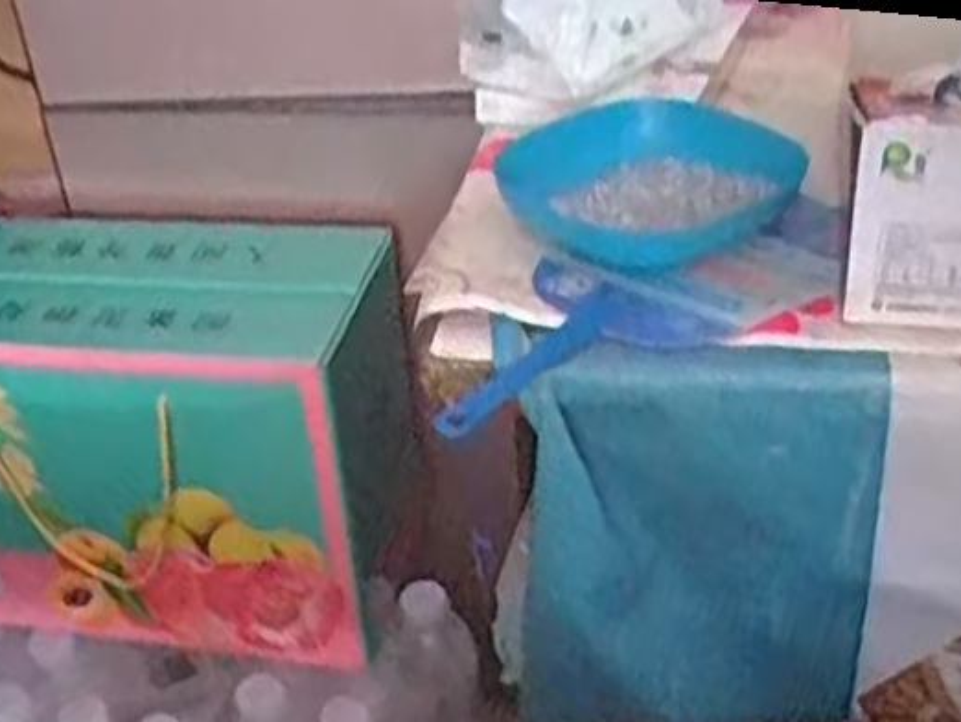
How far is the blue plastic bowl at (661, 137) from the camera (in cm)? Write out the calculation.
Opposite edges: (516, 217), (801, 144)
Real span: about 14.7 cm
Span in the image = sqrt((801 - 516)^2 + (217 - 144)^2) = 294 px
Focal length: about 1330 px
Depth = focal length * real span / span in the image = 1330 * 14.7 / 294 = 66.5 cm
